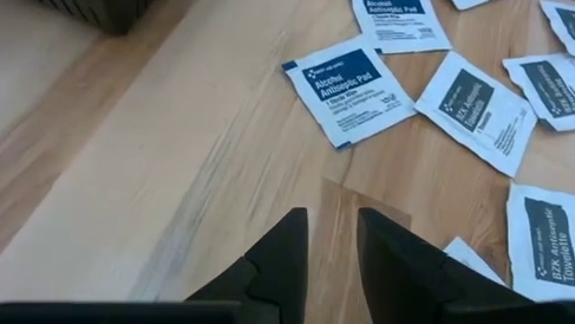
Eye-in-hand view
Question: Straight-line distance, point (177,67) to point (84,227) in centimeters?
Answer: I'd say 7.7 cm.

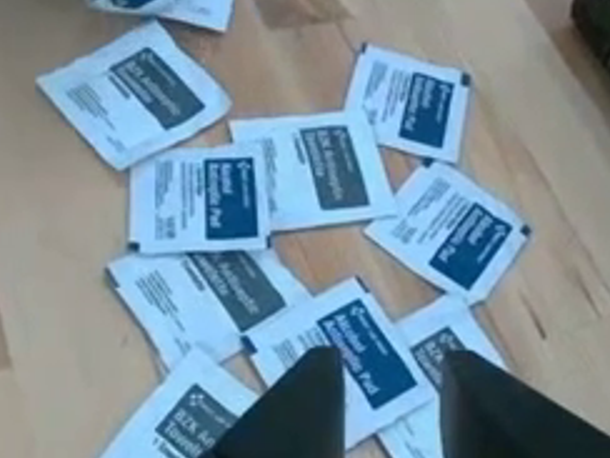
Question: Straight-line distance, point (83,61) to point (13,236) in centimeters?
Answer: I'd say 8.0 cm.

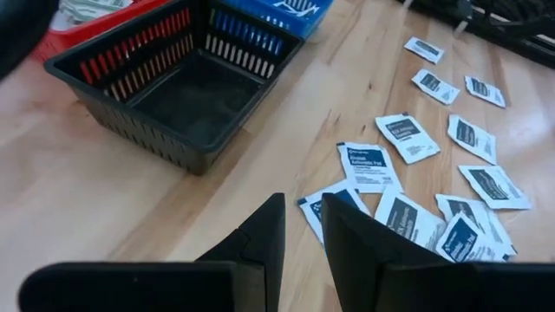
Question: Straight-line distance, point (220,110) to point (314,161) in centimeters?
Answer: I'd say 9.0 cm.

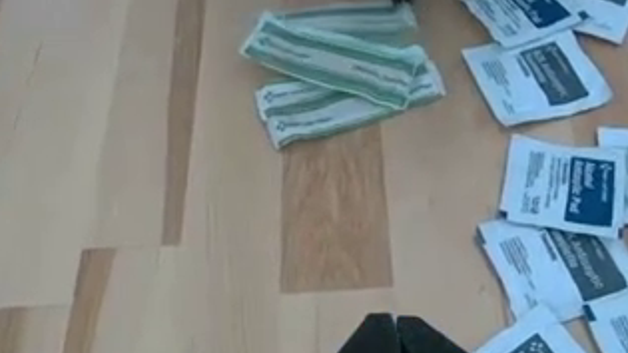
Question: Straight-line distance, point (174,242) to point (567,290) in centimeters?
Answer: I'd say 16.4 cm.

